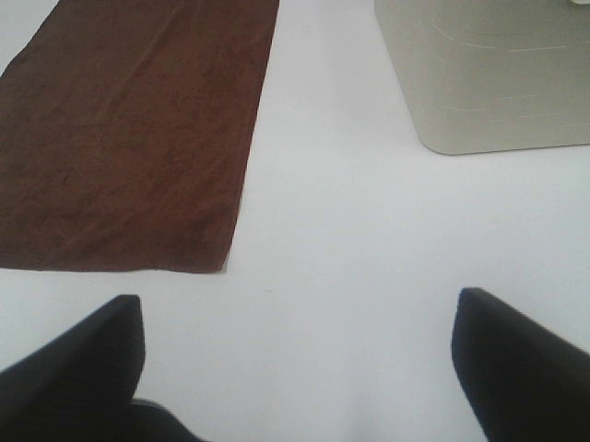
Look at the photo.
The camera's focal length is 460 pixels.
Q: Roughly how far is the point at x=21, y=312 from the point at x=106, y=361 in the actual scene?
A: roughly 33.9 centimetres
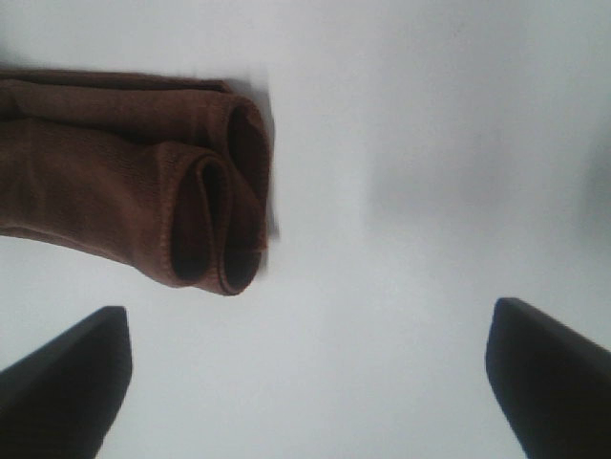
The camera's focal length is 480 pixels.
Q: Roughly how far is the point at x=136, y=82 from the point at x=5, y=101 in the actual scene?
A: roughly 7.3 centimetres
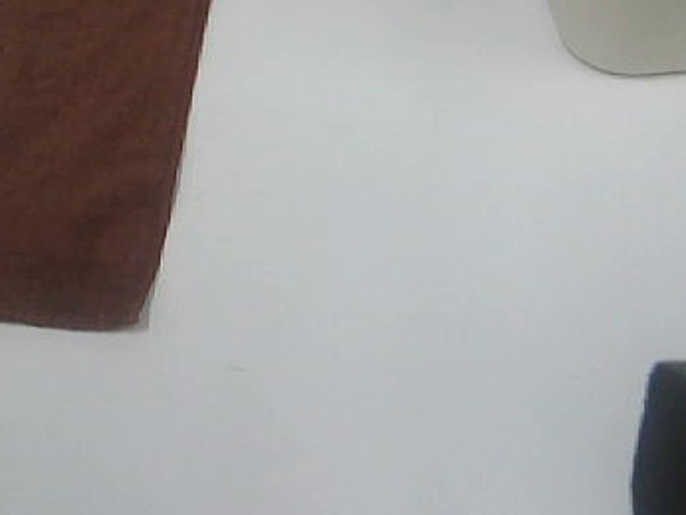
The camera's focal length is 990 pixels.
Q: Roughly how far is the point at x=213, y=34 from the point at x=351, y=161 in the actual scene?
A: roughly 10.6 centimetres
